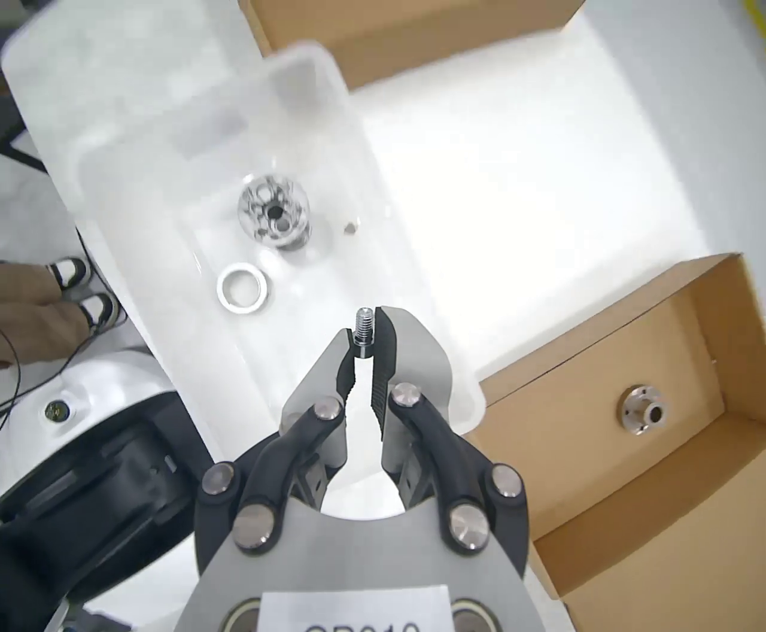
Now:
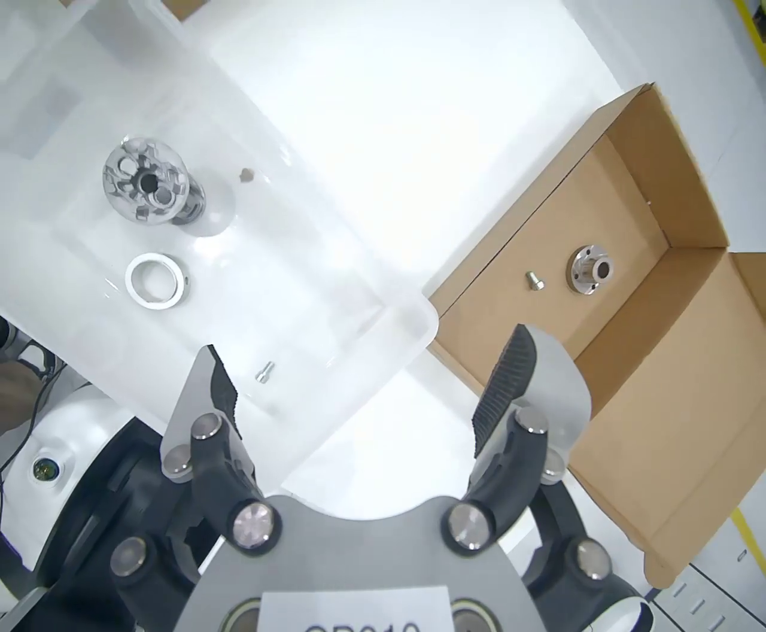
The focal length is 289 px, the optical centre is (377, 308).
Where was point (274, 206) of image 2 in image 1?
[364, 259]
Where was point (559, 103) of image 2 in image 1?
[645, 246]
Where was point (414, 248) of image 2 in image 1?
[474, 334]
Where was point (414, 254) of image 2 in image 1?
[472, 340]
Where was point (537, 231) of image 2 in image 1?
[597, 356]
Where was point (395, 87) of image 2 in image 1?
[499, 194]
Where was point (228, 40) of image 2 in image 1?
[375, 121]
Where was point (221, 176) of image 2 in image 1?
[328, 223]
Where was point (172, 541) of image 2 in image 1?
on the gripper
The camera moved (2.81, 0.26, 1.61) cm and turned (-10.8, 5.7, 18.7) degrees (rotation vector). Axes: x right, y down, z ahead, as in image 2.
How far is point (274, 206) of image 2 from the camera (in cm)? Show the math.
Match in image 1: (364, 259)
Lens distortion: small
With the camera's turn undone = (364, 259) rotated by (10.8, -5.7, -18.7) degrees = (309, 213)
Disparity in x = 309 - 274 = 35 px
Pixels from centre = 309 - 377 = -68 px
Depth = (focal length × move right - pixels from centre × move ahead) / disparity = (289 × 2.81 - (-68) × 1.61) / 35 = (812.09 - (-109.48)) / 35 = 921.57 / 35 = 26.3 cm
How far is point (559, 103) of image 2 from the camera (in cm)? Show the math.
Match in image 1: (645, 246)
Lens distortion: too large to triangulate
Depth ≈ 28.5 cm
